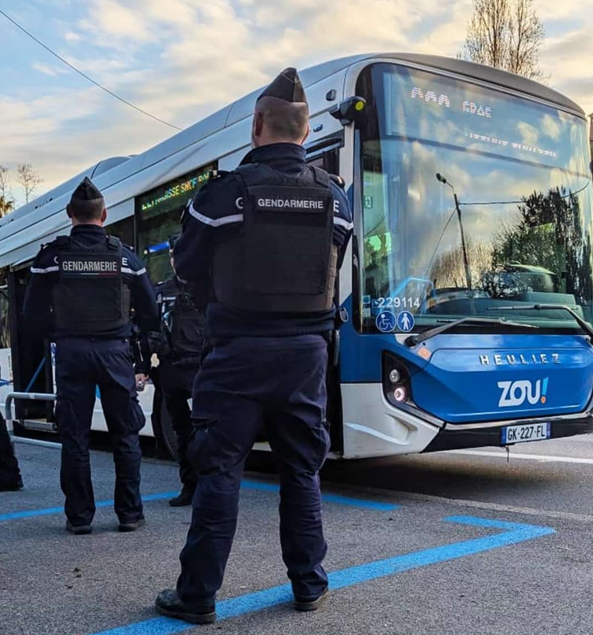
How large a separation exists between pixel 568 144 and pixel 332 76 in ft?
6.75

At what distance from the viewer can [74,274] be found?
4.76m

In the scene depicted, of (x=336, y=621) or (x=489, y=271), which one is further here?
(x=489, y=271)

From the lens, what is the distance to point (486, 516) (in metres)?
4.96

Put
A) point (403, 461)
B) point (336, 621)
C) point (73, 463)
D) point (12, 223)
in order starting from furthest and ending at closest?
point (12, 223), point (403, 461), point (73, 463), point (336, 621)

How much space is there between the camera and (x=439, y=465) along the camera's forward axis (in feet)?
23.6

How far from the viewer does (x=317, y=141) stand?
18.6 ft

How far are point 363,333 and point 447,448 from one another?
95 cm

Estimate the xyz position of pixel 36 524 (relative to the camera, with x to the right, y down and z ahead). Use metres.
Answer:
(-1.58, 1.26, 4.96)

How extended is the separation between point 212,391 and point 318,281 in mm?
594

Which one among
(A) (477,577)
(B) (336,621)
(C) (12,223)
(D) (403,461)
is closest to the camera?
(B) (336,621)

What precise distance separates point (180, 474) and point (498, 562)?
239 centimetres

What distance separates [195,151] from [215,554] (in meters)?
5.07

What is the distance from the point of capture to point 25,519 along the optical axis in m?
5.13

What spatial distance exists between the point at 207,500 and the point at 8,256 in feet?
30.3

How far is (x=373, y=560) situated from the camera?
3.96 m

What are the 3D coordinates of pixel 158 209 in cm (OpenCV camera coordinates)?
(-134, -105, 795)

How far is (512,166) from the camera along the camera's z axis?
599 cm

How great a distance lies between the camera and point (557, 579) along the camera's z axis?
11.8ft

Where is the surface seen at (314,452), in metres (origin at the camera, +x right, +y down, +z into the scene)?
(0.07, 0.54, 3.22)

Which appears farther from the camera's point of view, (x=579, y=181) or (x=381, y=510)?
(x=579, y=181)

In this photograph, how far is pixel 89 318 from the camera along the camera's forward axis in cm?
474
